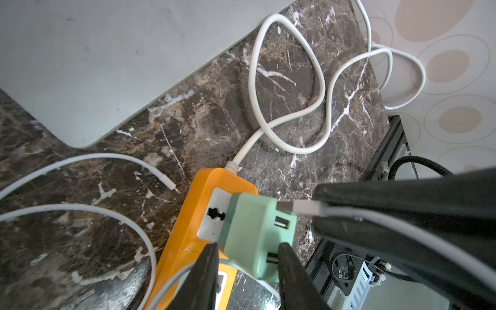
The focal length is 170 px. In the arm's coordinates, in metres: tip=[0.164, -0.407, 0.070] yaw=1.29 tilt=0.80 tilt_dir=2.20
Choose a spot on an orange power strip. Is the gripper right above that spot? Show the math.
Orange power strip: pixel (185, 235)
Going straight down, the gripper lands at: (245, 252)
Offset right in the image ≈ -0.024 m
Offset up in the image ≈ 0.003 m
Image right, in the arm's axes = (cos(yaw), sin(yaw)) = (cos(1.29), sin(1.29)) = (0.277, 0.961)
Image up, in the arm's axes = (-sin(yaw), cos(yaw)) = (-0.961, 0.277)
Move = offset right · image right + offset up · image up = -0.024 · (0.277, 0.961) + 0.003 · (-0.961, 0.277) = (-0.010, -0.022) m
New position = tip + move = (0.164, -0.407) + (-0.010, -0.022) = (0.154, -0.429) m
Distance to move = √((-0.010)² + (-0.022)²) = 0.024 m
Lined up (within 0.02 m)? 0.024 ≥ 0.02, so no
